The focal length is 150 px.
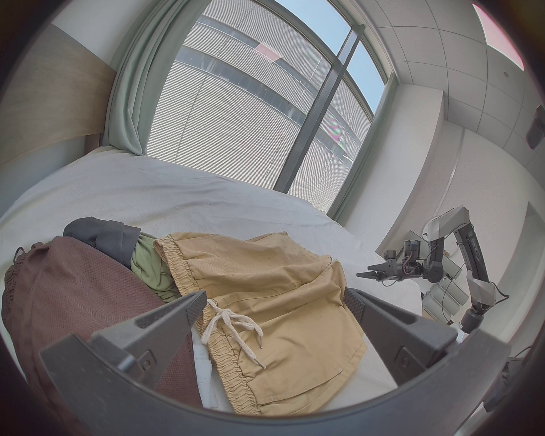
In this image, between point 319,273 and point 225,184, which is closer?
point 319,273

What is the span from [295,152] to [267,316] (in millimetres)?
1513

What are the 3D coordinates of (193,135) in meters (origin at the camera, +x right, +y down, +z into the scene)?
(-0.582, -0.615, 0.917)

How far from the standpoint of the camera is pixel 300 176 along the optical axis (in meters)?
1.612

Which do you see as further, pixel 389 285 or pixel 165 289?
pixel 389 285

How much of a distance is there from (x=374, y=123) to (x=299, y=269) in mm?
2412

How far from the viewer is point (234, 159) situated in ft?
3.949

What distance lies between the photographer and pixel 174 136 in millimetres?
839

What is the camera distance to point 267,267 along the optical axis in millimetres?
347

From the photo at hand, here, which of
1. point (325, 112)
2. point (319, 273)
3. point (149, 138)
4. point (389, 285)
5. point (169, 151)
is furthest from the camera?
point (325, 112)

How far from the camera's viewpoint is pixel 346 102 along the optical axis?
4.679 ft

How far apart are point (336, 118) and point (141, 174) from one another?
1.932 m

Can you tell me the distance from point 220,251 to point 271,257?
0.462ft

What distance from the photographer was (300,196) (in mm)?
1770

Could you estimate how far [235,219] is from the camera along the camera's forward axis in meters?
0.533

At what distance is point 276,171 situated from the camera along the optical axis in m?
1.517

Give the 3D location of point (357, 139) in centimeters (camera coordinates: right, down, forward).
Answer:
(124.7, -116.5, 181.7)

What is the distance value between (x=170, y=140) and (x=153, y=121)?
0.599 ft

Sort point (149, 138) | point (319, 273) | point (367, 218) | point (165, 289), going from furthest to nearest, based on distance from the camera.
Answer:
point (367, 218)
point (149, 138)
point (319, 273)
point (165, 289)

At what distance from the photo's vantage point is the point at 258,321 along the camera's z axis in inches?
8.51

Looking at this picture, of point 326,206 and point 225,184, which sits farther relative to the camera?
point 326,206

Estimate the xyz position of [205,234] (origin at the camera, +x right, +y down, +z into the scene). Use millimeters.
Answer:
(-147, 36, 303)

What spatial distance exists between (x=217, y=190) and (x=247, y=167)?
677 mm
